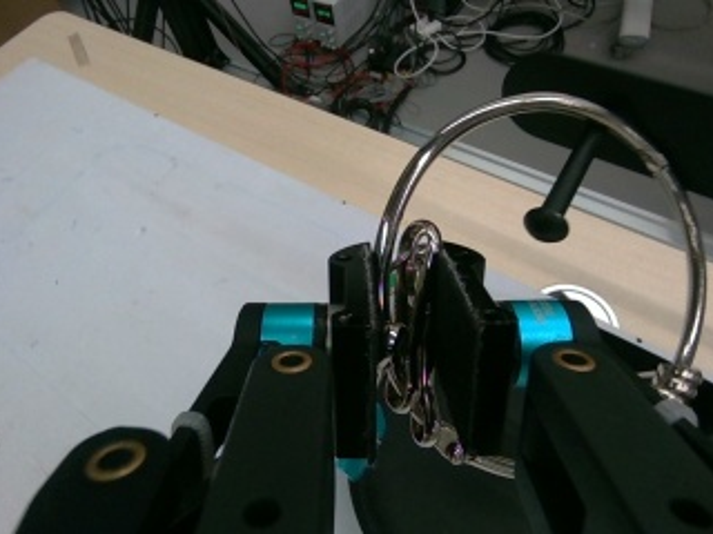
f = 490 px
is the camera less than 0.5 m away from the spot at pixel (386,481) Yes
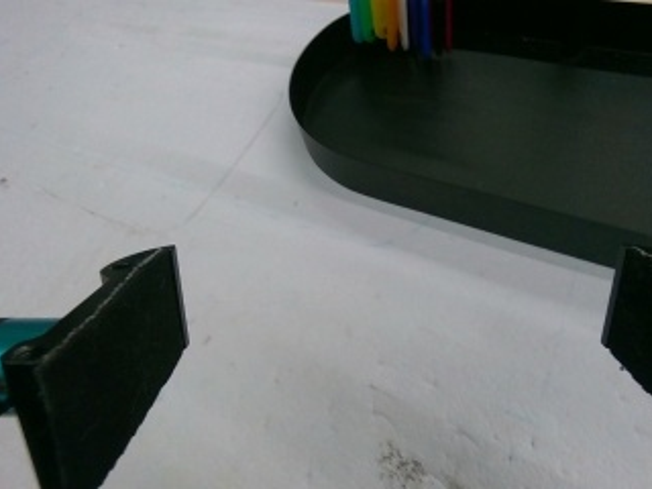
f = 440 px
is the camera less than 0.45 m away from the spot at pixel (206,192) Yes
